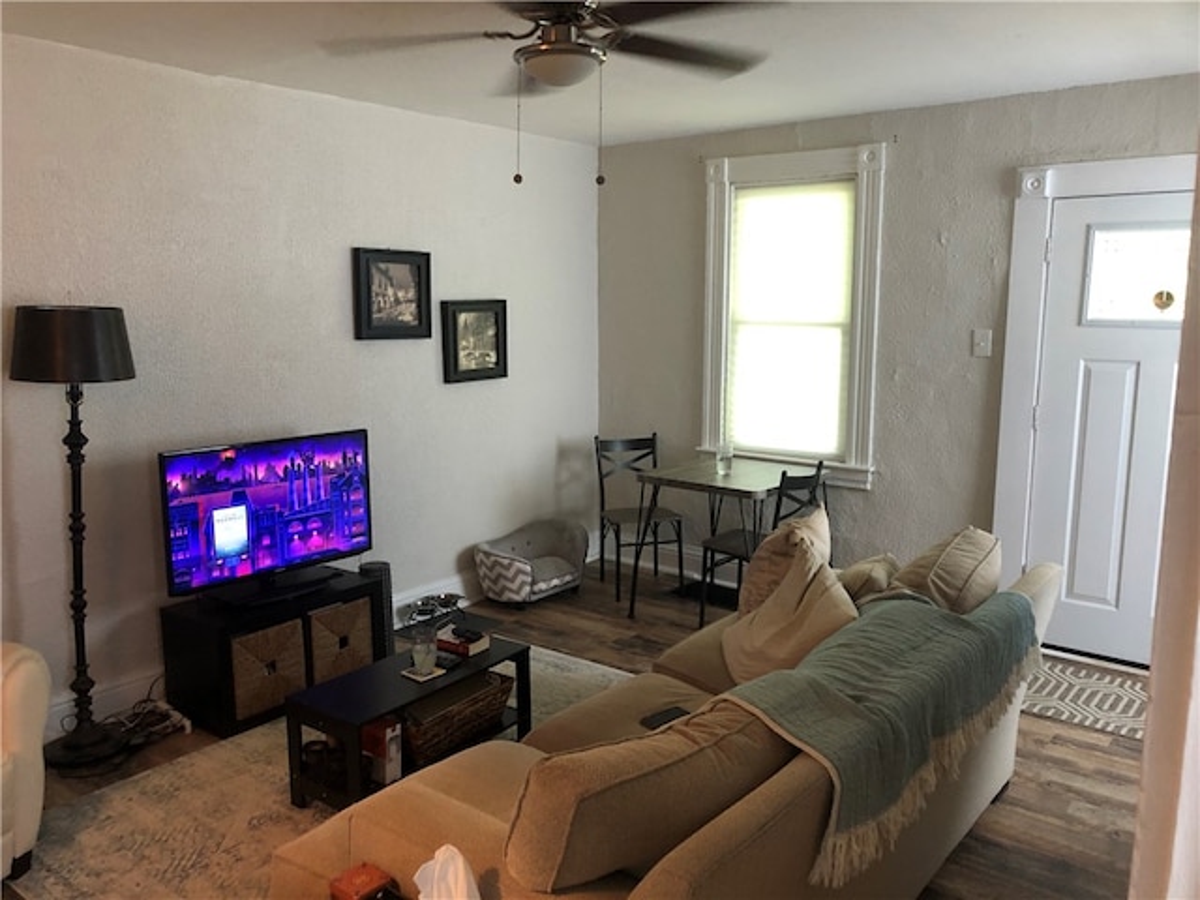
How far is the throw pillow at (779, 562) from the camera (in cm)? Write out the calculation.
Edges: (822, 507), (740, 615)
True size: about 43.4 cm
Apparent size = sqrt((822 - 740)^2 + (615 - 507)^2) = 136 px
Focal length: about 940 px
Distance = focal length * true size / apparent size = 940 * 43.4 / 136 = 300.0 cm
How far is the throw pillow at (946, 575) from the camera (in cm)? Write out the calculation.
Edges: (896, 589), (987, 532)
True size: about 31.9 cm
Apparent size = sqrt((987 - 896)^2 + (589 - 532)^2) = 107 px
Distance = focal length * true size / apparent size = 940 * 31.9 / 107 = 280.2 cm
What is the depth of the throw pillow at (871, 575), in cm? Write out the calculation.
Edges: (842, 585), (898, 564)
True size: about 19.0 cm
Apparent size = sqrt((898 - 842)^2 + (585 - 564)^2) = 60 px
Distance = focal length * true size / apparent size = 940 * 19.0 / 60 = 297.7 cm
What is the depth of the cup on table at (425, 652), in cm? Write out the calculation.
Edges: (424, 624), (423, 674)
True size: about 16.8 cm
Apparent size = sqrt((424 - 423)^2 + (674 - 624)^2) = 50 px
Distance = focal length * true size / apparent size = 940 * 16.8 / 50 = 315.8 cm
